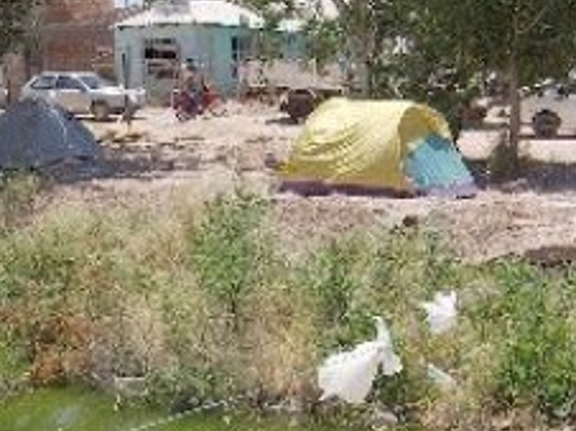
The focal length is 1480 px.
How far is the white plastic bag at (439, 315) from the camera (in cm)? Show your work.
Edge pixels: (439, 291), (439, 334)
True size ≈ 32.0 cm
Size in pixels = 334 - 291 = 43 px
Distance = focal length * true size / size in pixels = 1480 * 32.0 / 43 = 1101.4 cm
